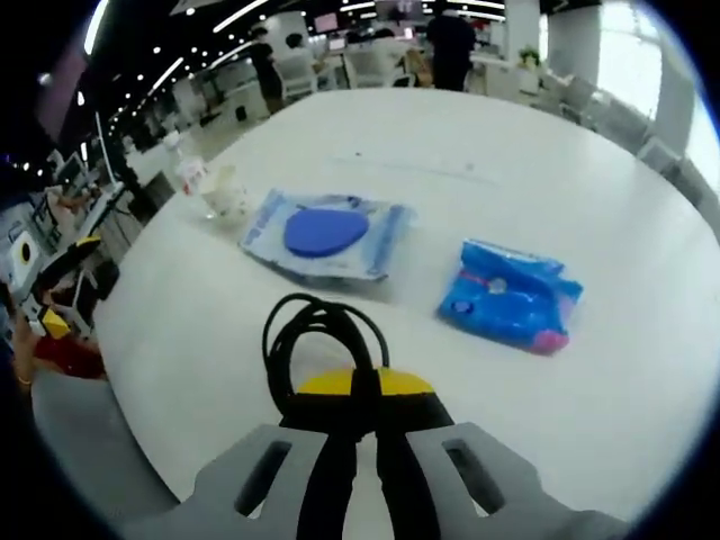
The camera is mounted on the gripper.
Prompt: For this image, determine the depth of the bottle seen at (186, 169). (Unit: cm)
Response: 28.0

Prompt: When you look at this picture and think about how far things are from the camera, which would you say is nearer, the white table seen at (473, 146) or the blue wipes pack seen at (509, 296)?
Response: blue wipes pack

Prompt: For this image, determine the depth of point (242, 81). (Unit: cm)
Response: 315.2

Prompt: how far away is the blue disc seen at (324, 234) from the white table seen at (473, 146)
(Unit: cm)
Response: 33.0

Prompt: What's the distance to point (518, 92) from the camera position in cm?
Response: 166.9

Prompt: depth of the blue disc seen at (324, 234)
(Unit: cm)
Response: 26.3

